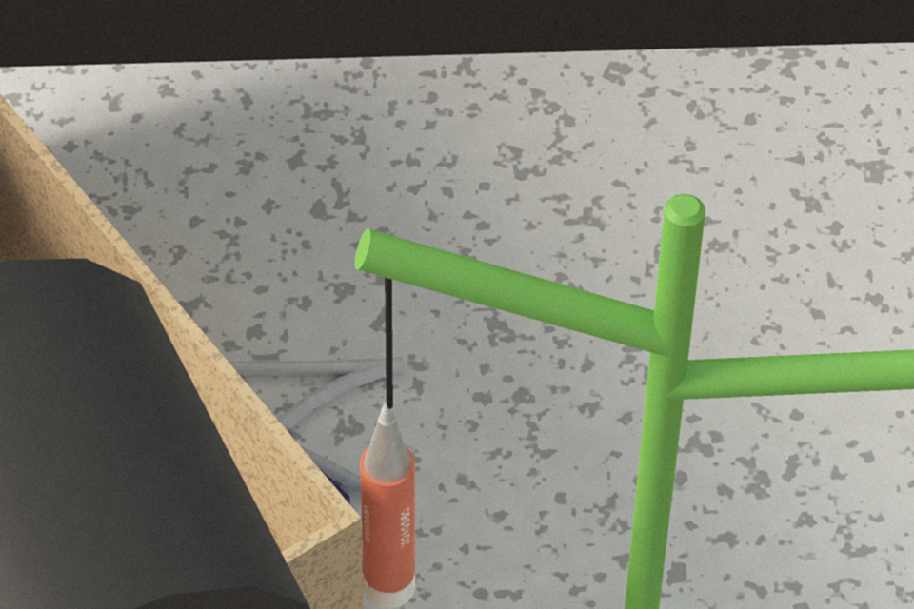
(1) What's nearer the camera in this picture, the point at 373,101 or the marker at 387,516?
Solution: marker at 387,516
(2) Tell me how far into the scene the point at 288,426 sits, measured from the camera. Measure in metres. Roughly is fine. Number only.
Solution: 1.4
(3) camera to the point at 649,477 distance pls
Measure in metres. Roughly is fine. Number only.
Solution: 1.1
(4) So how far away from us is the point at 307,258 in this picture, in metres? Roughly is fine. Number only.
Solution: 1.4
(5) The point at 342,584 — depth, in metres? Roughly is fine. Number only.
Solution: 1.1
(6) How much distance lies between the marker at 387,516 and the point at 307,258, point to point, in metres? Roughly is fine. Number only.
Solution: 0.3
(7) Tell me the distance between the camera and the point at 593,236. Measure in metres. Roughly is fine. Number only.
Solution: 1.4
